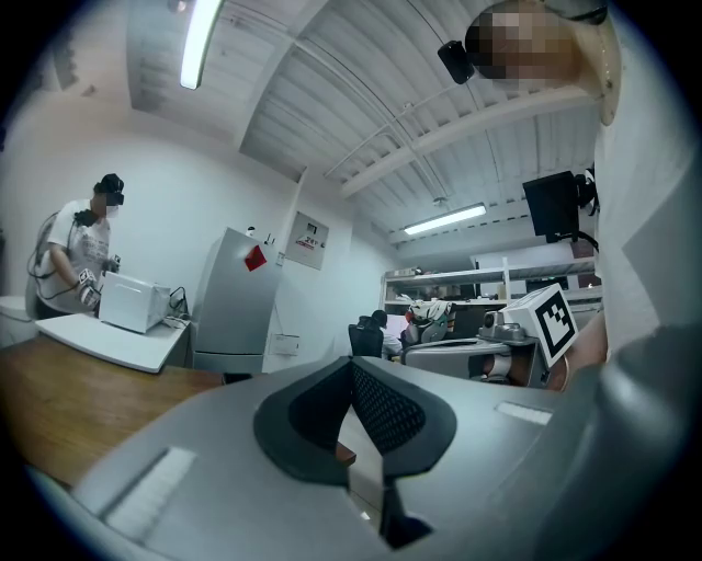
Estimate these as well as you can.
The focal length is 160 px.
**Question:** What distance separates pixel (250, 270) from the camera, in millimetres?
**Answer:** 1100 mm from the camera.

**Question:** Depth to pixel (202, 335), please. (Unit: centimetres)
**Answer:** Estimated at 80.7 cm.

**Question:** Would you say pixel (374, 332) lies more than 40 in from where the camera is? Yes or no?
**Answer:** yes

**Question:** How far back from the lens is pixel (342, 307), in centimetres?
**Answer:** Around 241.5 cm.

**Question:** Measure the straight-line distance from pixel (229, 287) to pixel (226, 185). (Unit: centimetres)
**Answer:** Close to 134.5 cm.

